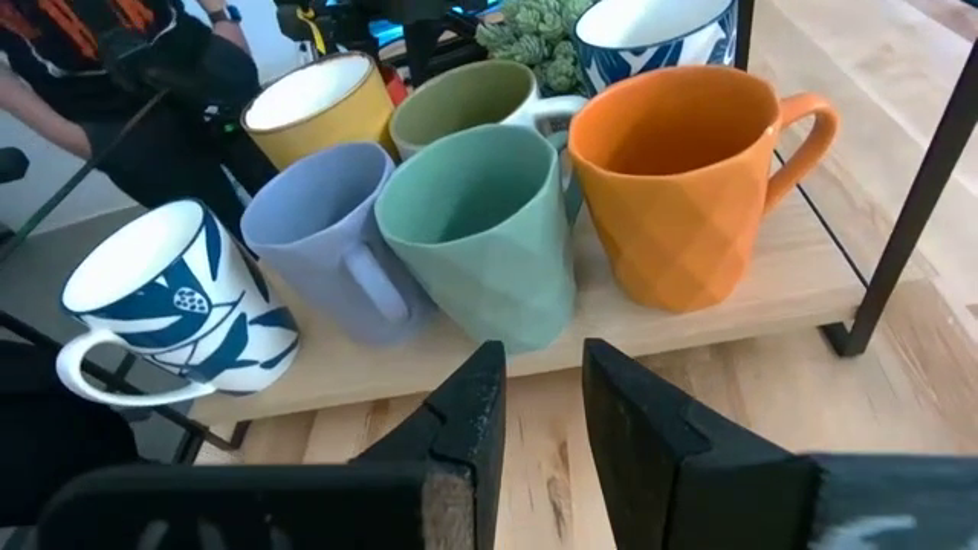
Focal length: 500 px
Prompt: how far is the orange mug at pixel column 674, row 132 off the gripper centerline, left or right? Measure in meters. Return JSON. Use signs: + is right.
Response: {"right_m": 0.079}

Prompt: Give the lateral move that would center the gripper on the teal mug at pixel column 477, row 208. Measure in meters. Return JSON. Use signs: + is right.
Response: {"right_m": -0.023}

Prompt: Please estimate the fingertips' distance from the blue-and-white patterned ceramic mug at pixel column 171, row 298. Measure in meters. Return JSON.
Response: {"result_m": 0.222}

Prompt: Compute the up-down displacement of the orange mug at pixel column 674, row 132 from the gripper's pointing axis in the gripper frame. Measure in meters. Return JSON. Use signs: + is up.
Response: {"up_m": 0.035}

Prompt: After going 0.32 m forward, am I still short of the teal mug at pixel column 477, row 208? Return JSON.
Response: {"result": false}

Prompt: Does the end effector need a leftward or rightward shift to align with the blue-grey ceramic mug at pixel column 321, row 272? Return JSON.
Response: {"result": "left"}

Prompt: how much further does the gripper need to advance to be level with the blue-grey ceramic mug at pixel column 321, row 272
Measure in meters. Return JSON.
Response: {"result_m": 0.137}

